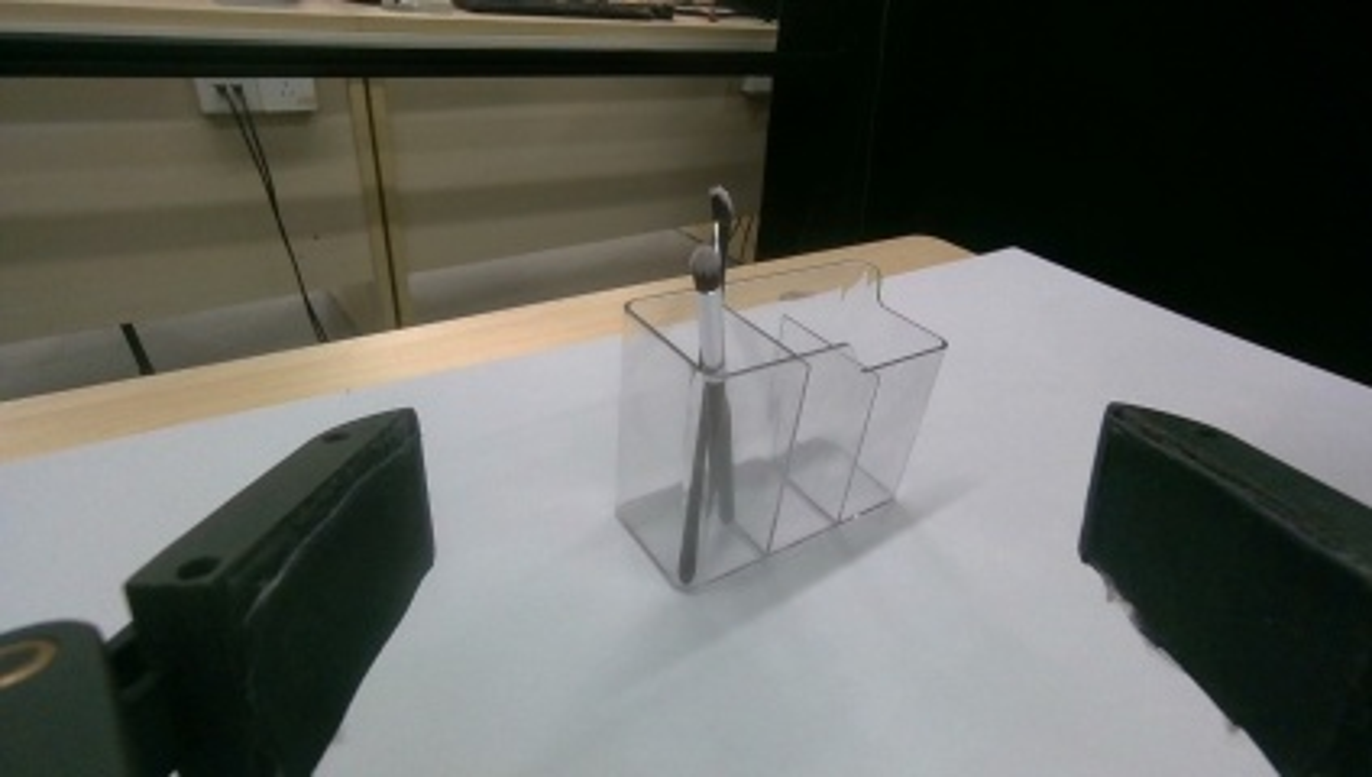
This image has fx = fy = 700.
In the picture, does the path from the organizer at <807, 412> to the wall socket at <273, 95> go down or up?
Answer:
up
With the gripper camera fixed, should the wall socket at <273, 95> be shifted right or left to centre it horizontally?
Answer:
right
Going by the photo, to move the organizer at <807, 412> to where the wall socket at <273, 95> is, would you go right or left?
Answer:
left
